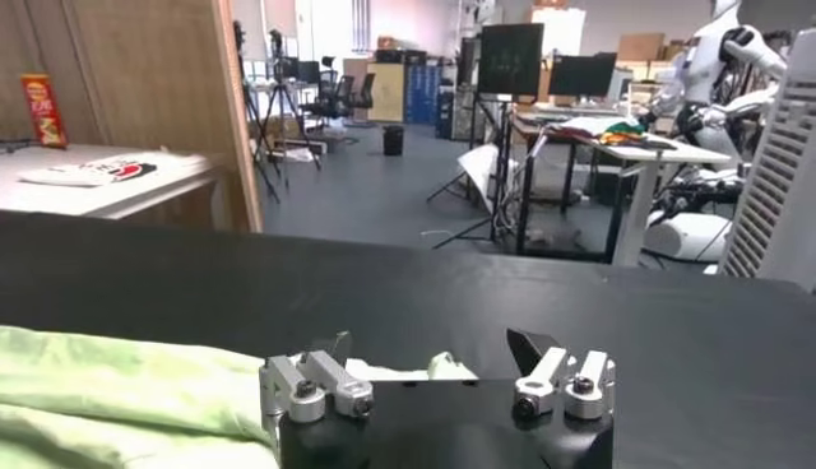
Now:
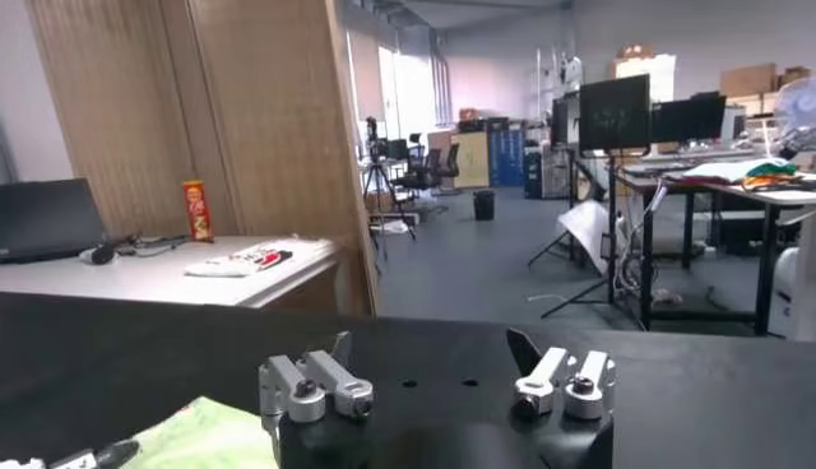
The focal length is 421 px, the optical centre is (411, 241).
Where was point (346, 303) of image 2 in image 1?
[224, 221]
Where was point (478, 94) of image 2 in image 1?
[399, 23]
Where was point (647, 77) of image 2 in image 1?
[541, 26]
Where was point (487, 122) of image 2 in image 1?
[405, 55]
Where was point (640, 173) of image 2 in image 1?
[530, 121]
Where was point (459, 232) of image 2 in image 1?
[366, 165]
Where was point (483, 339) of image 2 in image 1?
[319, 252]
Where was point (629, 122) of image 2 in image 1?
[522, 70]
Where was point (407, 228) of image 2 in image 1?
[312, 157]
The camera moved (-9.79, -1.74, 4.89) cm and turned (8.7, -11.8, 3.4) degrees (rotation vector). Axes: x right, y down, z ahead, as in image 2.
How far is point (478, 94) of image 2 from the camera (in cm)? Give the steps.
Match in image 1: (399, 23)
Lens distortion: small
Without the rotation = (399, 23) rotated by (-8.7, 11.8, -3.4) degrees = (474, 95)
Shift in x = 474 - 478 = -4 px, too small to triangulate
Depth by eye: about 691.3 cm
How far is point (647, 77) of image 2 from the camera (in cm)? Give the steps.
Match in image 1: (541, 26)
Lens distortion: small
Without the rotation = (541, 26) rotated by (-8.7, 11.8, -3.4) degrees = (619, 77)
Shift in x = 619 - 647 = -28 px
Pixels from centre = 619 - 411 = 208 px
Depth = (focal length * move right - pixels from centre * move ahead) / shift = (421 * (-9.79) - 208 * 4.89) / (-28) = (-4121.59 - 1017.12) / (-28) = -5138.71 / (-28) = 183.5 cm
